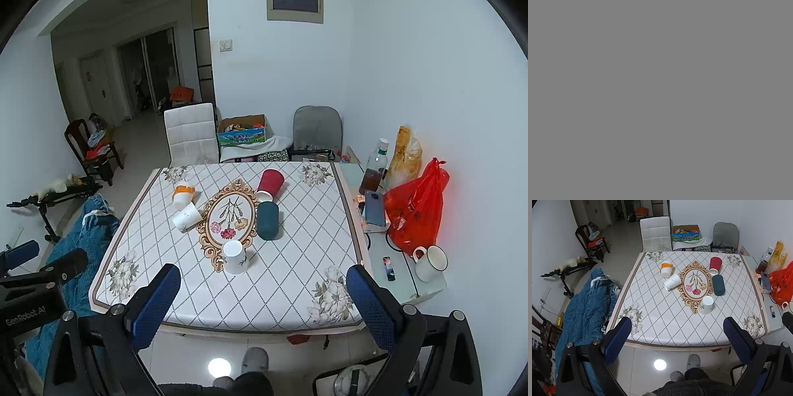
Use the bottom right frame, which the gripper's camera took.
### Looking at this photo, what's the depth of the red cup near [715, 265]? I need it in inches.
27.3 inches

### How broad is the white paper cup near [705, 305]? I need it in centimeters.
6.2 centimeters

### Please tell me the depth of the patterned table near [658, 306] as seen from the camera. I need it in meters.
0.588 meters

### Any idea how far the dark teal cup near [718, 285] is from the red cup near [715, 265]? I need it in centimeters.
15.8 centimeters

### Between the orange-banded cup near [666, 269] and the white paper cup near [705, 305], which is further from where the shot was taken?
the orange-banded cup

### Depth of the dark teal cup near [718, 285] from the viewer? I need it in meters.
0.597 meters

